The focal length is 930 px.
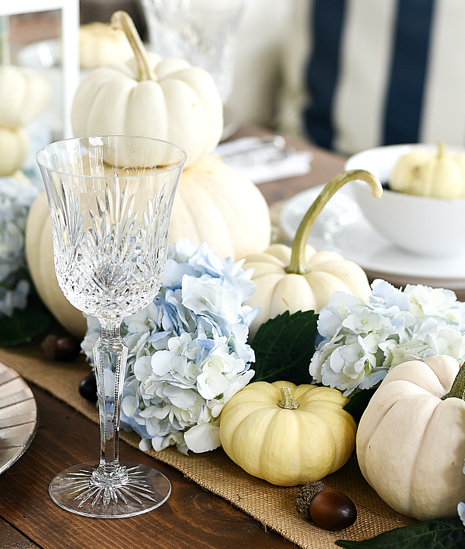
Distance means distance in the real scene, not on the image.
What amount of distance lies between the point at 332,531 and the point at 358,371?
0.43 ft

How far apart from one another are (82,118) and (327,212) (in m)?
0.41

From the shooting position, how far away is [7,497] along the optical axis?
72cm

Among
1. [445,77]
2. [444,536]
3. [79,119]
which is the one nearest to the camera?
[444,536]

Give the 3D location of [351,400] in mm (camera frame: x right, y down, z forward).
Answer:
(96, 102, 760)

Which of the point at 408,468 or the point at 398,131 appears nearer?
the point at 408,468

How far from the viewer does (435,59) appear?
8.01 ft

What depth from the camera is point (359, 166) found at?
1.11 meters

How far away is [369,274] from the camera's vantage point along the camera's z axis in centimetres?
107

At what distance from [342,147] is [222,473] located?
6.64 feet

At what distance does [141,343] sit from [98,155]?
159 millimetres

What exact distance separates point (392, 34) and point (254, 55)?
0.47 m

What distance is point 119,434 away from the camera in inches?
32.1

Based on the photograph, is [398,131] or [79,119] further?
[398,131]

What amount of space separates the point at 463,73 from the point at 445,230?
1.47m

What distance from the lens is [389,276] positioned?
105 cm

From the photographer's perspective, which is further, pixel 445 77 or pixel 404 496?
pixel 445 77

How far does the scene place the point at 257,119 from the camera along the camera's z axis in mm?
2869

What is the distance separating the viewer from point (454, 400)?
0.67 meters

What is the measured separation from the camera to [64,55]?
1148mm

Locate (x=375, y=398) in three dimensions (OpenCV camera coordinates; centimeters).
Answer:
(11, 9, 70)

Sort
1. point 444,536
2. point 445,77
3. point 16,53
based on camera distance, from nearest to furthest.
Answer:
point 444,536 < point 16,53 < point 445,77

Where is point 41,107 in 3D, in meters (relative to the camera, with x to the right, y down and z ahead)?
(-0.24, -0.21, 1.15)
